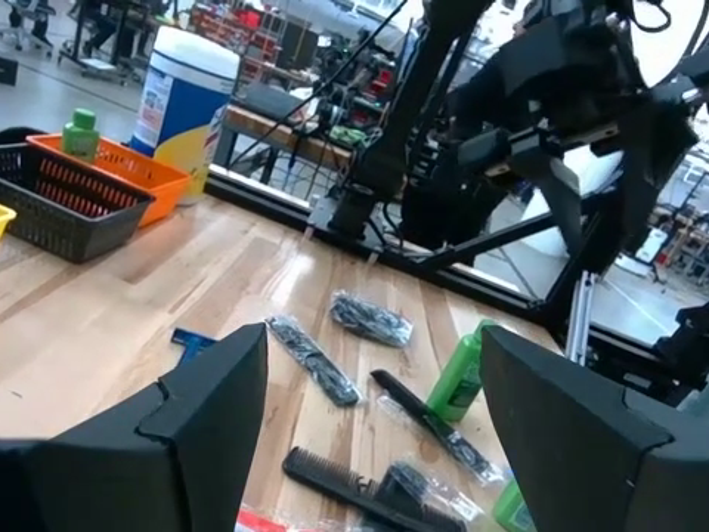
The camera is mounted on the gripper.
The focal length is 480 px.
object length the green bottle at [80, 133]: 54 mm
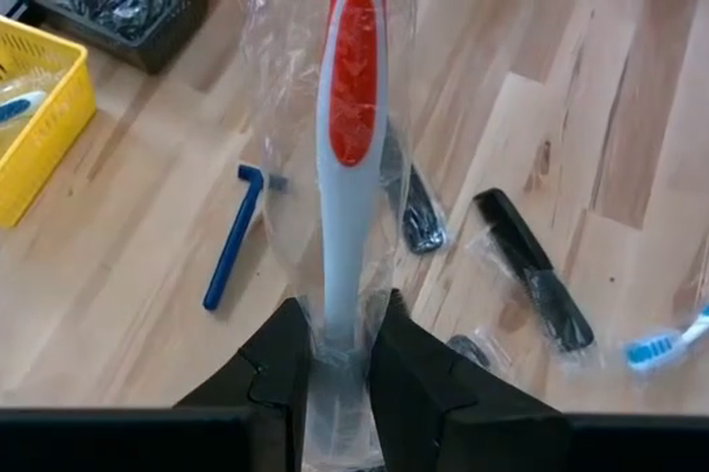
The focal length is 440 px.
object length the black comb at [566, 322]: 127 mm
